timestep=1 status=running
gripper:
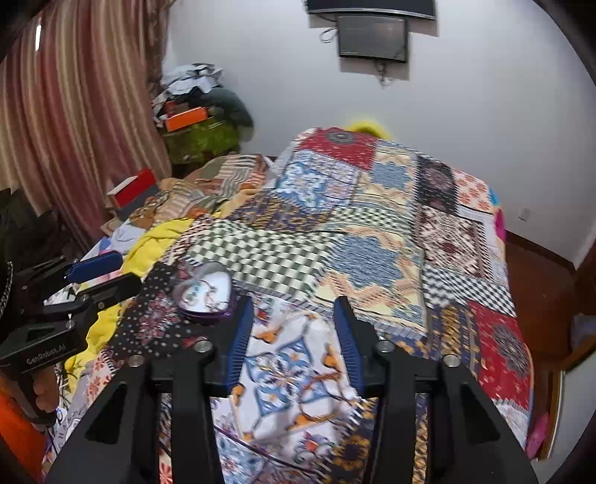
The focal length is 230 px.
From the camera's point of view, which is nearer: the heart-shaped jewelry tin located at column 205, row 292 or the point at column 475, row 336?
The point at column 475, row 336.
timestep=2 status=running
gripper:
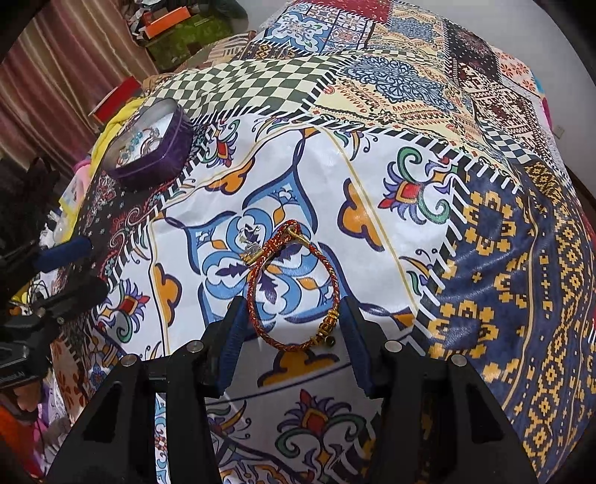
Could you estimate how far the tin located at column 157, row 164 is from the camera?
155 millimeters.
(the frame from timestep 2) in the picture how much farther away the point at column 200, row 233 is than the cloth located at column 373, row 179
24 millimeters.
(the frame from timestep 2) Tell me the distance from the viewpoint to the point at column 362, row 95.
147 millimeters.
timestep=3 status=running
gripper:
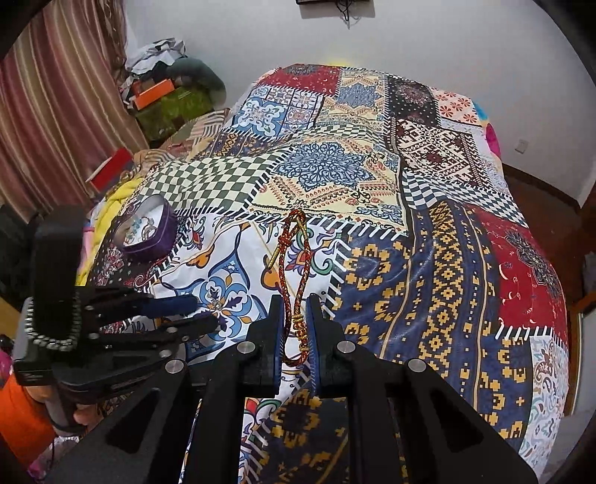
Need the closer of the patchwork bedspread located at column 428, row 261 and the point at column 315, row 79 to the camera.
The patchwork bedspread located at column 428, row 261.
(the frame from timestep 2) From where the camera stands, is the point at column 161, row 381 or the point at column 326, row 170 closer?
The point at column 161, row 381.
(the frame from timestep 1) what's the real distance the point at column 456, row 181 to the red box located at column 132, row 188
1420 millimeters.
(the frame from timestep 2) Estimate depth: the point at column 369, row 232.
121 millimeters.
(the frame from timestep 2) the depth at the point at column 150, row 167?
155 millimeters.
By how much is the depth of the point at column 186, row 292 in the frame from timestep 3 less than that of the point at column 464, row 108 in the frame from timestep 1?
613 millimeters.
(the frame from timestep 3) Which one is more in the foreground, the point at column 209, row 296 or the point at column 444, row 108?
The point at column 209, row 296.
